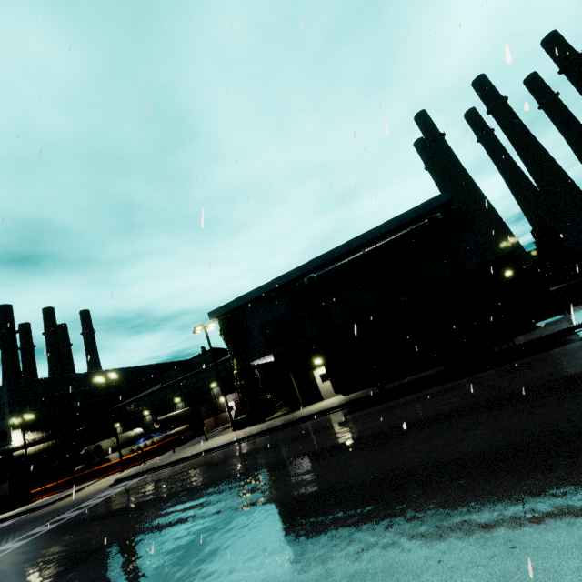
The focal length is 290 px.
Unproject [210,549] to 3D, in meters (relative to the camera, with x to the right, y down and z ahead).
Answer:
(-1.81, 5.83, 6.56)

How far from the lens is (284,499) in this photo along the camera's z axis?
25.4 feet

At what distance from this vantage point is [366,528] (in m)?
5.13

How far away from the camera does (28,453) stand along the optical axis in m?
37.2

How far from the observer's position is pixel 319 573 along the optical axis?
4.47 m

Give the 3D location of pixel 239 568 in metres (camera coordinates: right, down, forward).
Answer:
(-0.95, 5.16, 5.40)

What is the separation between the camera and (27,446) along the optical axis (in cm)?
3638

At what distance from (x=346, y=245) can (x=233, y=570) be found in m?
20.3

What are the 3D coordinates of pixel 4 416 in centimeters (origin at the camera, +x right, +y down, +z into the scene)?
(-3750, 1634, 3803)

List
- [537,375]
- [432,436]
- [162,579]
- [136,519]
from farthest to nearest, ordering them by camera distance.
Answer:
[136,519] → [537,375] → [432,436] → [162,579]

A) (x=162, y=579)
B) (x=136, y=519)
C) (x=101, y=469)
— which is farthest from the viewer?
(x=101, y=469)

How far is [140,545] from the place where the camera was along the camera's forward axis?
27.8ft

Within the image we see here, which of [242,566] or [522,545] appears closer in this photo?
[522,545]

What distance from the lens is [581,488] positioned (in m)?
4.13

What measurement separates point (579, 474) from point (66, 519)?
23.5 metres

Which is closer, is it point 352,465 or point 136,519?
point 352,465

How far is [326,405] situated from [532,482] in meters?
16.2

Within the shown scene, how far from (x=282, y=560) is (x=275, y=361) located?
19.5m

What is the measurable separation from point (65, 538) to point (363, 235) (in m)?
23.6

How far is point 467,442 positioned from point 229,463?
12.0m

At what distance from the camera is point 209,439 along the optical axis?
1129 inches

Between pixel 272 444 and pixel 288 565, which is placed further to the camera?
pixel 272 444

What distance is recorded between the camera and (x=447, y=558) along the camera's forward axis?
3.83 metres
